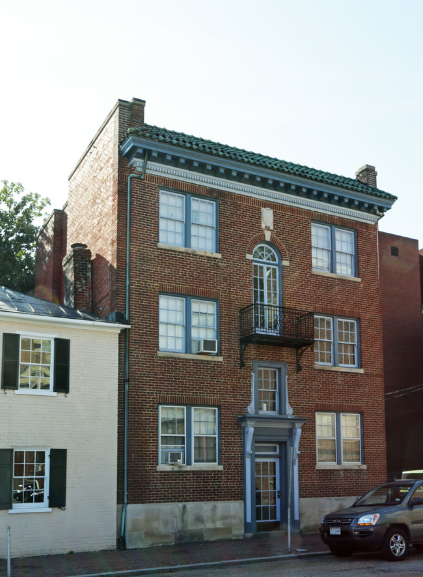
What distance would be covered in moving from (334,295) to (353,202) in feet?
10.9

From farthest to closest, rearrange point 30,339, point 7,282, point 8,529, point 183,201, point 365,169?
point 7,282
point 365,169
point 183,201
point 30,339
point 8,529

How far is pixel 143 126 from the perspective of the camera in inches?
805

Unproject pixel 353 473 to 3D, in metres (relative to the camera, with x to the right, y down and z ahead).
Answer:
(4.44, 5.77, 22.06)

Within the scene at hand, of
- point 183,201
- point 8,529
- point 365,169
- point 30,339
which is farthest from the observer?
point 365,169

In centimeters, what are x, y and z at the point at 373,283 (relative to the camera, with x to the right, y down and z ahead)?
(548, -18, 2386)

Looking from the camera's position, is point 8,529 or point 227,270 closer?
point 8,529

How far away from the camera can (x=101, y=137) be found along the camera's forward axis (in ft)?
72.2

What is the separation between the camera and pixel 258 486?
2045 cm

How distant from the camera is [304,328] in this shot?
21.6 meters

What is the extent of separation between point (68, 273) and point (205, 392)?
579 cm

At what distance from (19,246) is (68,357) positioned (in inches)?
711

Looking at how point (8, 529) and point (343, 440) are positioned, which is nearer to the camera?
point (8, 529)

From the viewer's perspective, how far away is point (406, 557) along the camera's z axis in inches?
603

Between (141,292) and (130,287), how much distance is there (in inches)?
14.2

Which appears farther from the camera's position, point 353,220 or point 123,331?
point 353,220

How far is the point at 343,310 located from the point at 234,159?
605 centimetres

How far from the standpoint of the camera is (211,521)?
19.1 metres

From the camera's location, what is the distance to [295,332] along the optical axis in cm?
2145

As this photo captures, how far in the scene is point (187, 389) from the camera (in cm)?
1952

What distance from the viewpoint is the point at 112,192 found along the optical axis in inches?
798

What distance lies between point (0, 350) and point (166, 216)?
6.24 m

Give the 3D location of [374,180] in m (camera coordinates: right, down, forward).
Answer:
(5.81, -3.83, 25.09)
